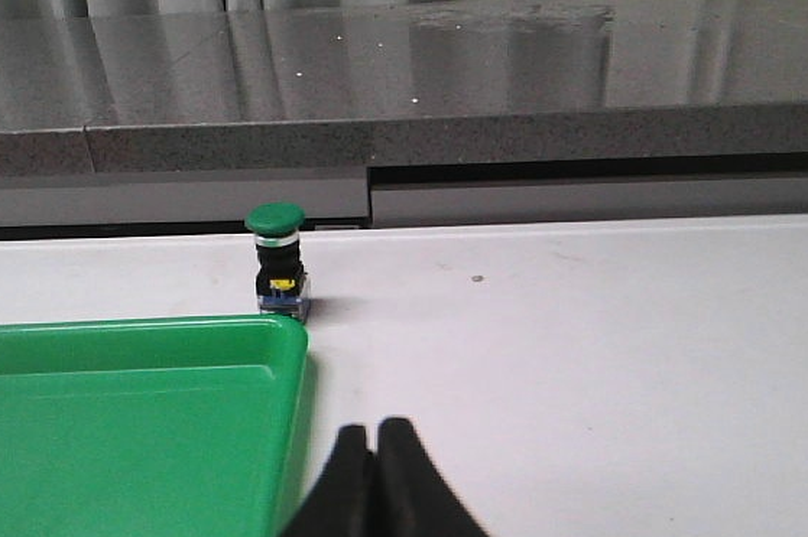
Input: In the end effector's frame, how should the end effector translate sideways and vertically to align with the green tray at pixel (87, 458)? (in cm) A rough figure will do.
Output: Shift 15 centimetres to the left and 15 centimetres down.
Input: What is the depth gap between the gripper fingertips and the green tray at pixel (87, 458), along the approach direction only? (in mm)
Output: About 221 millimetres.
